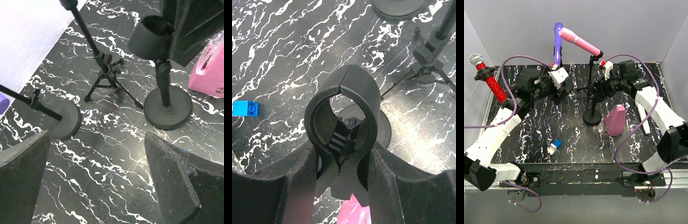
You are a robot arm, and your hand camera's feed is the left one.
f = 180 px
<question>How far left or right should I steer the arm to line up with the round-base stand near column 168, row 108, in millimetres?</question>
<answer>161 mm to the right</answer>
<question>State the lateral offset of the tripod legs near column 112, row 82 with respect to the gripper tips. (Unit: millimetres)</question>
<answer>34 mm to the right</answer>
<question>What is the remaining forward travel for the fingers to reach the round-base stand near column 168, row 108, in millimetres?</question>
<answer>About 198 mm</answer>
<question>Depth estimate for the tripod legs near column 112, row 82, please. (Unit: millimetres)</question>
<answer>About 454 mm</answer>
